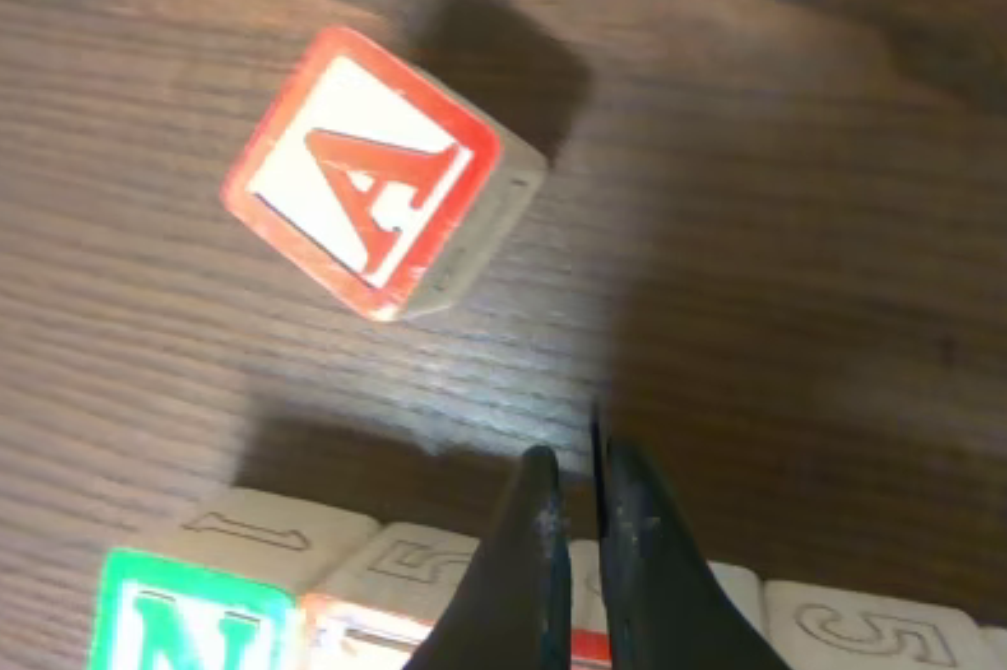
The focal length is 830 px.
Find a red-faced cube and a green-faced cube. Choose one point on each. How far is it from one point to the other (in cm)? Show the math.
Red-faced cube: at (381, 184), depth ≈ 10.9 cm
Green-faced cube: at (205, 587), depth ≈ 11.1 cm
Difference across the image ≈ 6.0 cm
Depth difference = 11.1 - 10.9 = 0.2 cm
Straight-line distance = √(difference across the image² + depth difference²) = √(6.0² + 0.2²) = 6.0 cm
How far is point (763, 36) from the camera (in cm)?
13.0
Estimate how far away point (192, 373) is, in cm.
14.6
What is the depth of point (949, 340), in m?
0.12
